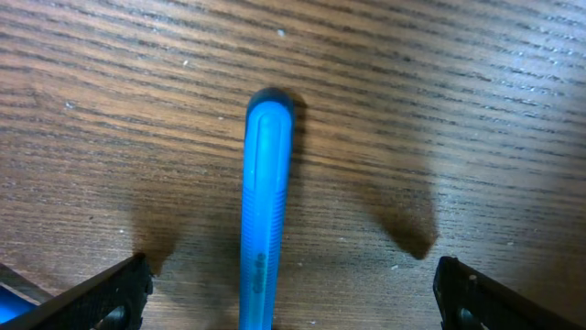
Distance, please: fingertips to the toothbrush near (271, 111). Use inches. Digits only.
2.3
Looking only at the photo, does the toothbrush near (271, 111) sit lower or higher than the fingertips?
higher
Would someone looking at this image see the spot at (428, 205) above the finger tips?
yes
